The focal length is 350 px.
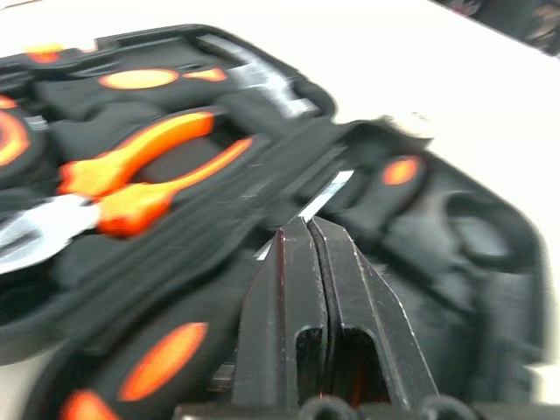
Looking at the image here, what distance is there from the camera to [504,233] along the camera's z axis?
0.662ft

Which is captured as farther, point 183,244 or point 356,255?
point 183,244

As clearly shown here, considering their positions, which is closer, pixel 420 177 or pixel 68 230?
pixel 68 230

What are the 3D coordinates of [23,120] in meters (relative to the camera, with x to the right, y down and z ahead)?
(-0.120, -0.042, 0.160)

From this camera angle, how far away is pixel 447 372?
143 millimetres

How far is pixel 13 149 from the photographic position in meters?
0.146

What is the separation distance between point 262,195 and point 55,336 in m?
0.096

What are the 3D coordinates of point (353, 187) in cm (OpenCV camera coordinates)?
(4.2, -1.3, 19.3)

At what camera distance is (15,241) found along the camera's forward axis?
0.404ft

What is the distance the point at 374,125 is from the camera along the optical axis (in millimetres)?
224

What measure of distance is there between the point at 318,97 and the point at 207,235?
136 millimetres

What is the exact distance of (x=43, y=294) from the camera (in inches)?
4.65

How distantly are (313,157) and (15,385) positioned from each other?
156 millimetres

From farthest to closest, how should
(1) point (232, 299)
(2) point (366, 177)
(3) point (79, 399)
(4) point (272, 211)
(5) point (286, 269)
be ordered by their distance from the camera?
(2) point (366, 177) → (4) point (272, 211) → (1) point (232, 299) → (3) point (79, 399) → (5) point (286, 269)

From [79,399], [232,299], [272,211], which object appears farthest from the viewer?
[272,211]

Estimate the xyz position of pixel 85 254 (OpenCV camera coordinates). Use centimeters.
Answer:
(-7.1, 1.6, 12.6)

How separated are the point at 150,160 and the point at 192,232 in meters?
0.053

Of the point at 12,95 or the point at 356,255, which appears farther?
the point at 12,95

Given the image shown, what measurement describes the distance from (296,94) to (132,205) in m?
0.134

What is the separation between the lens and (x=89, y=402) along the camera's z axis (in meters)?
0.099

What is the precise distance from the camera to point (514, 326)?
154mm

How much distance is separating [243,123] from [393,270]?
0.115m

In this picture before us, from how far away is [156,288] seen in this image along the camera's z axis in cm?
12.2
